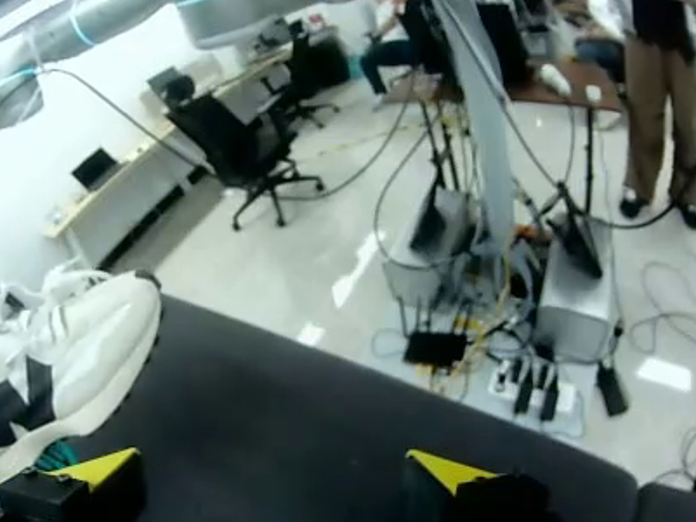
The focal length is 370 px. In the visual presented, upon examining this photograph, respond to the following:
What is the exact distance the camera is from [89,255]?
8.826 feet

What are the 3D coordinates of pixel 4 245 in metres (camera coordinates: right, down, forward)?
(-2.653, -0.256, 1.951)

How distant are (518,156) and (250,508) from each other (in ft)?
7.730

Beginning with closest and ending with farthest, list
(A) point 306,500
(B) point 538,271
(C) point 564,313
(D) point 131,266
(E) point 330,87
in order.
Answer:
(A) point 306,500, (C) point 564,313, (B) point 538,271, (D) point 131,266, (E) point 330,87

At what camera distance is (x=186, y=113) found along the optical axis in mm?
1703

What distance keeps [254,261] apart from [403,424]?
5.937ft

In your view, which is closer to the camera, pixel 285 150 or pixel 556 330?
pixel 556 330

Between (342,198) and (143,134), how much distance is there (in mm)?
2098

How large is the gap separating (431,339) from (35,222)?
3.003 meters

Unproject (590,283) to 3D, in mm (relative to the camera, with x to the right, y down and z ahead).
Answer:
(711, 32, 894)

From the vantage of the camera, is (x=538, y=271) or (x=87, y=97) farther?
(x=87, y=97)

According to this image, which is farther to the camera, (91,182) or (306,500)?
(91,182)

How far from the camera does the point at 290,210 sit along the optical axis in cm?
236.2

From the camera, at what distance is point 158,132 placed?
2.686m

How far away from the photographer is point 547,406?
2.812 feet

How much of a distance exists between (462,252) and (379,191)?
1131 mm

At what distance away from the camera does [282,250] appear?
80.94 inches

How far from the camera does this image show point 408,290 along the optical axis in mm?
1216

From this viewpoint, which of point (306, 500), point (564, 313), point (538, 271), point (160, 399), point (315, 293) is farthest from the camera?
point (315, 293)

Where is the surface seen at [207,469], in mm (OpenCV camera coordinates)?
(-176, 270, 395)

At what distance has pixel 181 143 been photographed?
127.17 inches

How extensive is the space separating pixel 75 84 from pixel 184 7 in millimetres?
3032

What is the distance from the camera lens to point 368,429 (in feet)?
1.264
